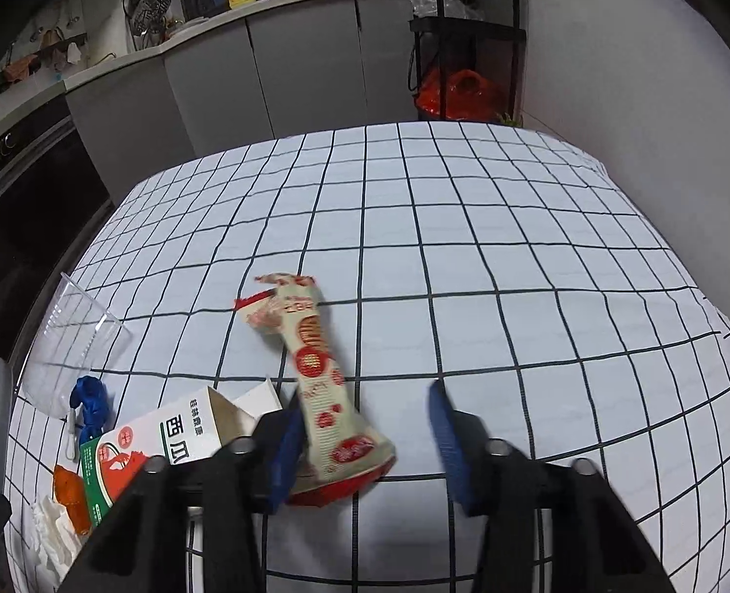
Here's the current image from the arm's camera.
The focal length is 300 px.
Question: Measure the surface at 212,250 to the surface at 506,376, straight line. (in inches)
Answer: 8.8

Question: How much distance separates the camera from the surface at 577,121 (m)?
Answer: 0.371

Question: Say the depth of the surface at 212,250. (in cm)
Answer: 22.0

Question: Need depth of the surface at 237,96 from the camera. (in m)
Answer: 0.846

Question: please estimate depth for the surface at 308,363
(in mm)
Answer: 109

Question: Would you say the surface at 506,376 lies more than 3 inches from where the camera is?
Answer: Yes.

